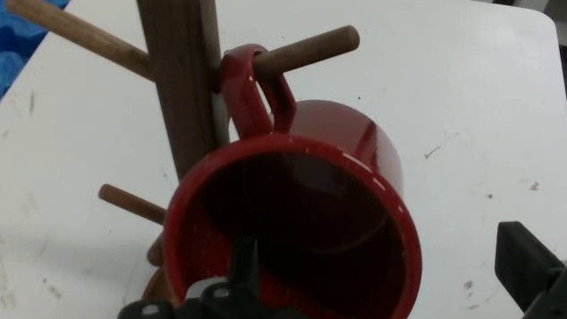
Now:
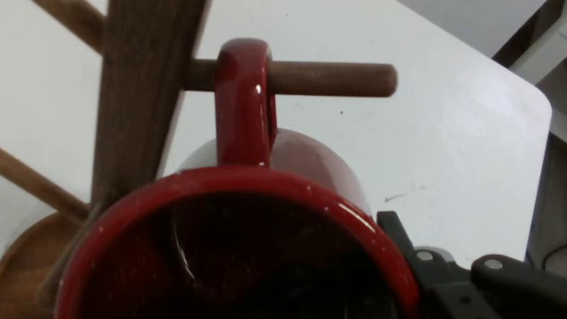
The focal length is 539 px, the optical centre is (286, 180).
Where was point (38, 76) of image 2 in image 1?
[103, 159]
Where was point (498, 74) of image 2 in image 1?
[492, 12]
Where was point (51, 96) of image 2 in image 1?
[118, 171]
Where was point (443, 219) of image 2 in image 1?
[485, 155]
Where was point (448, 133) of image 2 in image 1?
[463, 80]
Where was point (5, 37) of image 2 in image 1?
[67, 138]
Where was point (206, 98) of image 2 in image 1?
hidden
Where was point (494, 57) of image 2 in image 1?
[495, 1]
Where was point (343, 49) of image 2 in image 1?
hidden
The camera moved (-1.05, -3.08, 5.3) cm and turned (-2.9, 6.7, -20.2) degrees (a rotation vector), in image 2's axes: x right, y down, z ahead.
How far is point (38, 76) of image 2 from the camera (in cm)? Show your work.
Match in image 1: (103, 159)
Lens distortion: small
Corrected for the turn = (103, 159) rotated by (2.9, -6.7, 20.2) degrees = (54, 54)
Shift in y = 54 − 76 = -22 px
Pixels from centre = 54 − 180 = -126 px
Depth = (focal length × move down − pixels from centre × move ahead) / shift = (539 × (-3.08) − (-126) × 5.3) / (-22) = (-1660.12 − (-667.8)) / (-22) = -992.32 / (-22) = 45.1 cm
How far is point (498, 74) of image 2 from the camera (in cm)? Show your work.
Match in image 1: (492, 12)
Lens distortion: small
Corrected for the turn = (492, 12) rotated by (2.9, -6.7, 20.2) degrees = (474, 59)
Shift in x = 474 − 498 = -24 px
Pixels from centre = 474 − 286 = 188 px
Depth = (focal length × move right − pixels from centre × move ahead) / shift = (539 × (-1.05) − 188 × 5.3) / (-24) = (-565.95 − 996.4) / (-24) = -1562.35 / (-24) = 65.1 cm
